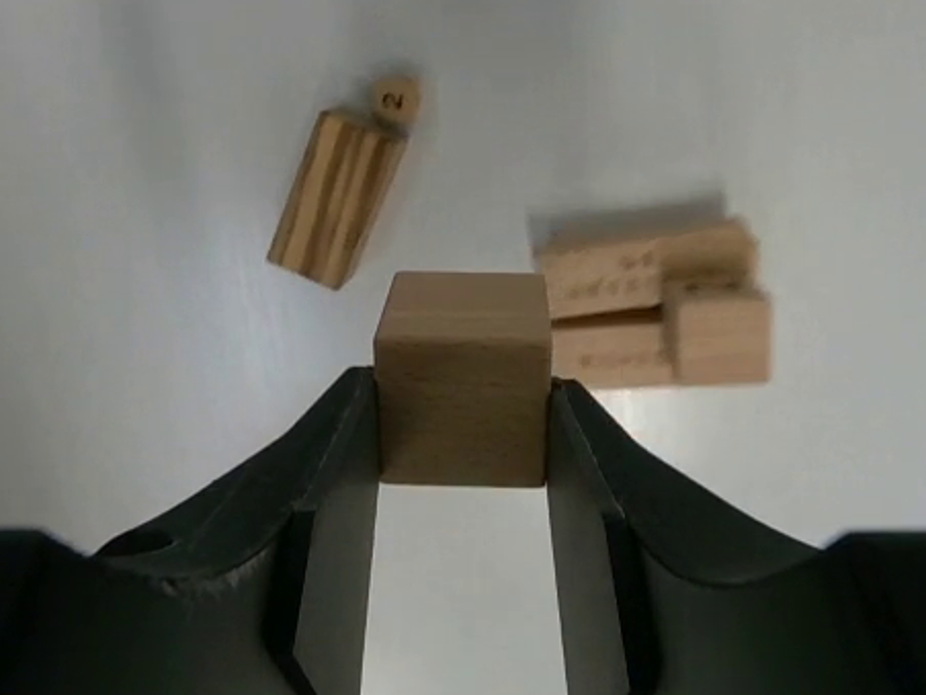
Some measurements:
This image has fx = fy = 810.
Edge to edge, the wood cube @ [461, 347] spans 29 mm.
